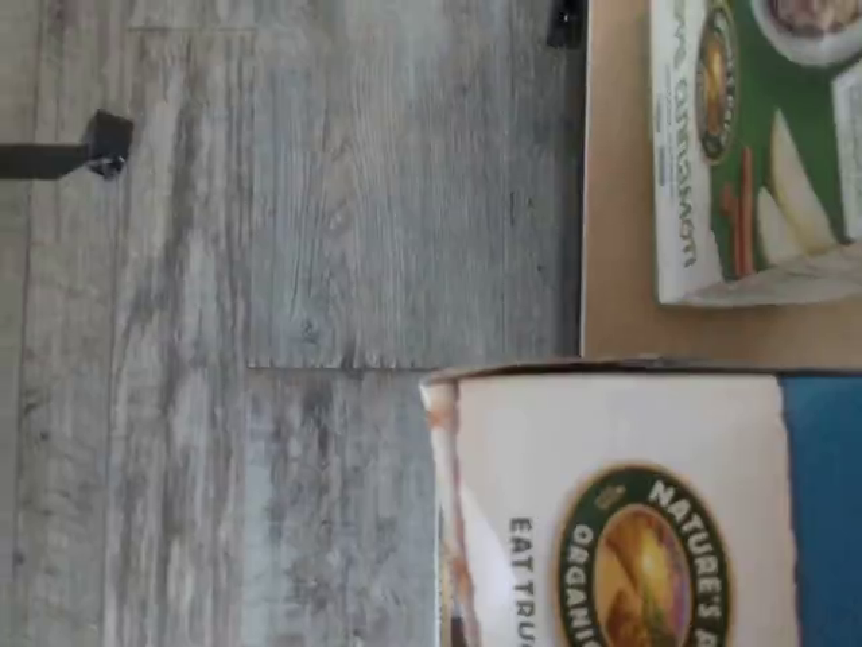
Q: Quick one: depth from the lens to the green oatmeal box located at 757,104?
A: 23.0 cm
